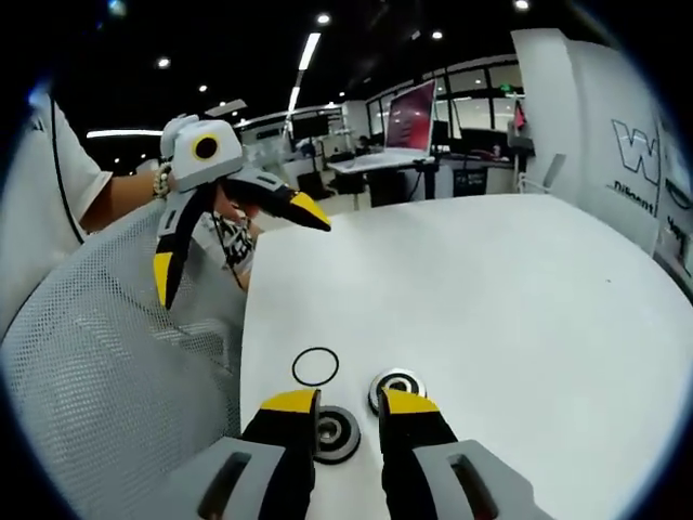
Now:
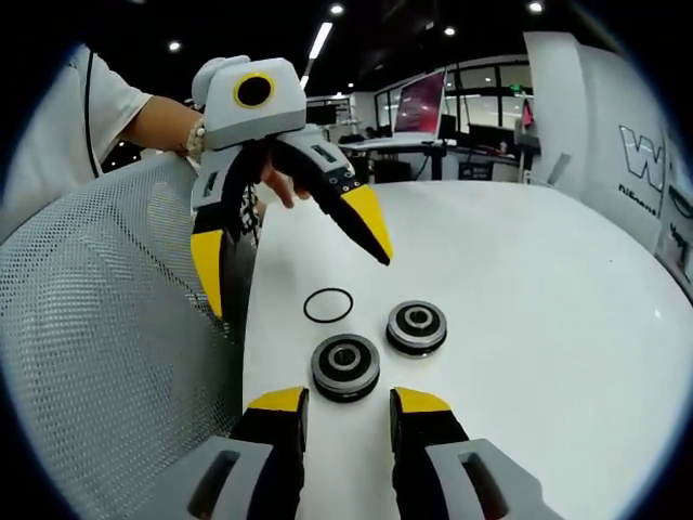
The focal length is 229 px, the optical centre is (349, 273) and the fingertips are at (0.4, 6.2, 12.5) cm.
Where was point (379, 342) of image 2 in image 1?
[360, 408]
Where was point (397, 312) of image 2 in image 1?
[379, 380]
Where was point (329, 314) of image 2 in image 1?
[317, 377]
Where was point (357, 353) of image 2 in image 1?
[339, 426]
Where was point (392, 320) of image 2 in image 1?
[373, 388]
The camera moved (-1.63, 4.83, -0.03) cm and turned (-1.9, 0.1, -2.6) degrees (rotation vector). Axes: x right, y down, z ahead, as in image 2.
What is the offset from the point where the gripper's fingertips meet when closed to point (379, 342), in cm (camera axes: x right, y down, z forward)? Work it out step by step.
Match in image 1: (360, 408)
Lens distortion: too large to triangulate
Estimated depth ≈ 15.9 cm
Right of the camera ≈ 2.1 cm
Down from the camera ≈ 5.0 cm
Offset = (right, down, depth) - fingertips = (2.1, 5.0, 15.9) - (0.4, 6.2, 12.5) = (1.7, -1.2, 3.4) cm
If I closed now, would that point be between the fingertips? no
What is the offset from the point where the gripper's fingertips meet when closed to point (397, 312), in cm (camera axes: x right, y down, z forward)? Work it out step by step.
Match in image 1: (379, 380)
Lens distortion: too large to triangulate
Estimated depth ≈ 15.9 cm
Right of the camera = (x - centre x) * depth / focal length = (397 - 349) * 15.9 / 229 = 3.3 cm
Down from the camera = (y - centre y) * depth / focal length = (312 - 273) * 15.9 / 229 = 2.7 cm
Offset = (right, down, depth) - fingertips = (3.3, 2.7, 15.9) - (0.4, 6.2, 12.5) = (2.9, -3.5, 3.4) cm
If I closed now, would that point be between the fingertips? no
